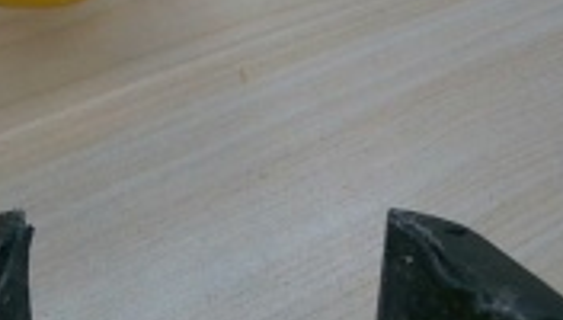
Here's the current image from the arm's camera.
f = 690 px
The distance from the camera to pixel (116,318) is 13.4 cm.
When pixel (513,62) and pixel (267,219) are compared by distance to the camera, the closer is pixel (267,219).
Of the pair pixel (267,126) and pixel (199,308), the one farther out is pixel (267,126).
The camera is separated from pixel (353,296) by 15.3 cm.
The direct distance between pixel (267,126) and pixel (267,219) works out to 2.8 cm.
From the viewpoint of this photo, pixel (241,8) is 20.3 cm away.
